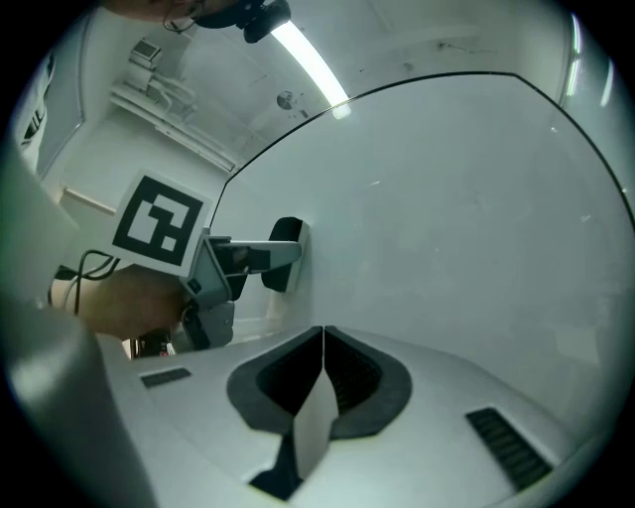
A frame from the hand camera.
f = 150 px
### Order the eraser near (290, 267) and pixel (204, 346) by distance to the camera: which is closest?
pixel (204, 346)

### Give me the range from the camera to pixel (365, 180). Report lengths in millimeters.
about 207 millimeters

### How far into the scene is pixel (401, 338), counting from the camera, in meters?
about 0.130 meters

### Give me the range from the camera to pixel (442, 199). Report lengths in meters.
about 0.142 meters

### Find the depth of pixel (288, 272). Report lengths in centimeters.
about 20.6 centimeters

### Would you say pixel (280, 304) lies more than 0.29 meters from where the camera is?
no

